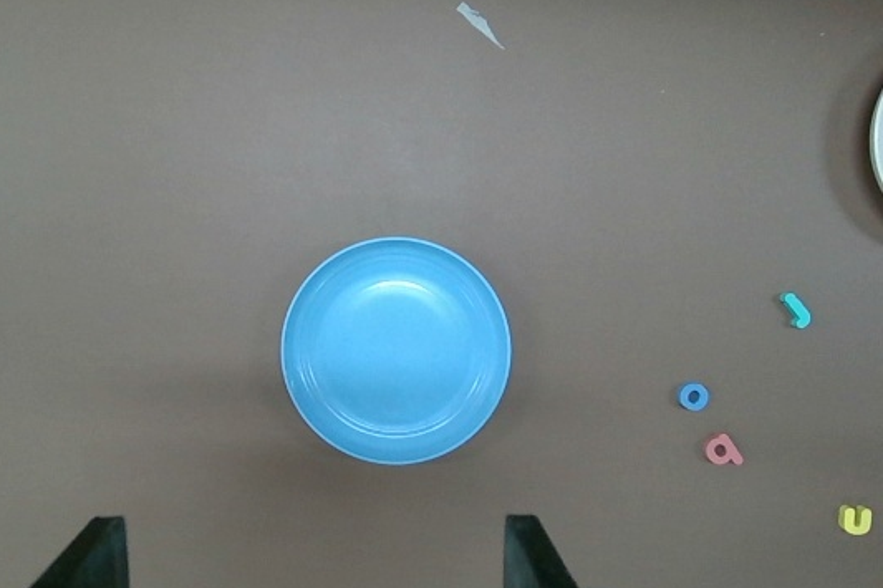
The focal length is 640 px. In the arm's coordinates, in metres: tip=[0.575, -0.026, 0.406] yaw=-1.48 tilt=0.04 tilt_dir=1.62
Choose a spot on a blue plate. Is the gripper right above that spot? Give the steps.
Blue plate: at (395, 330)
Spot straight below the gripper: (367, 318)
Error right in the picture: about 0.024 m
Error up in the picture: about -0.011 m
Picture right, in the arm's axes = (cos(yaw), sin(yaw)) = (cos(-1.48), sin(-1.48)) = (0.091, -0.996)
Picture up, in the arm's axes = (-sin(yaw), cos(yaw)) = (0.996, 0.091)
Move = error right * picture right + error up * picture up = 0.024 * (0.091, -0.996) + (-0.011) * (0.996, 0.091) = (-0.009, -0.025) m
New position = tip + move = (0.575, -0.026) + (-0.009, -0.025) = (0.566, -0.051) m
Length of the move = sqrt((-0.009)^2 + (-0.025)^2) = 0.027 m
Lined up (within 0.02 m)? 0.027 >= 0.02, so no
